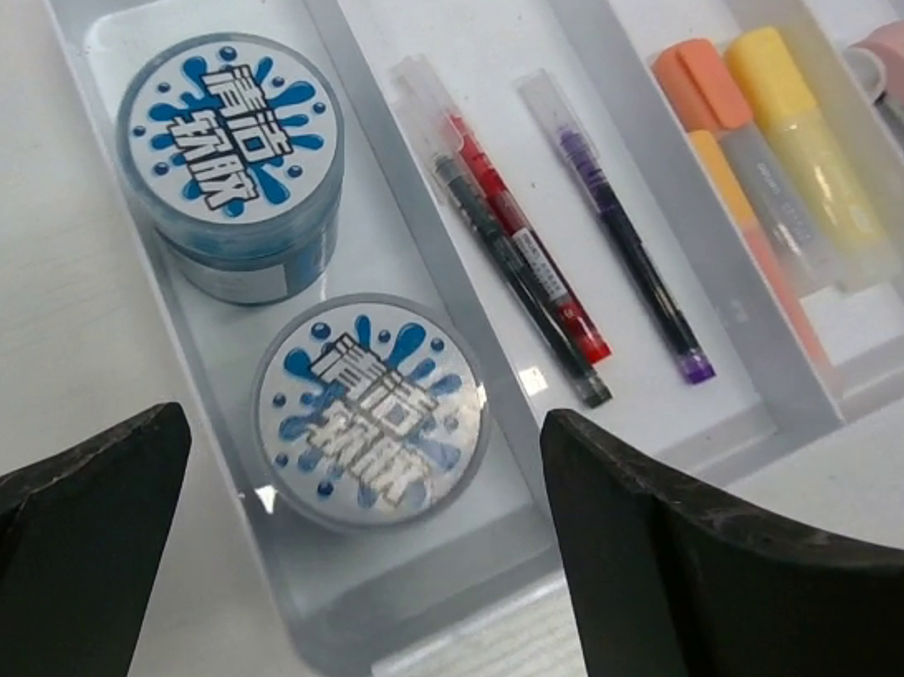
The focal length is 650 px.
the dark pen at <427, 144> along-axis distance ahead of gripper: 140 mm
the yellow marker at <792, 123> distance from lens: 265 mm
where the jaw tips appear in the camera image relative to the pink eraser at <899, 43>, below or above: Below
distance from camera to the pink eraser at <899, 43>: 260 mm
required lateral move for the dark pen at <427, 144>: Right
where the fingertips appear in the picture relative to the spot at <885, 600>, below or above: Above
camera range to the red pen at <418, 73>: 260 mm
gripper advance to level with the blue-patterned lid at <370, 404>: 14 mm
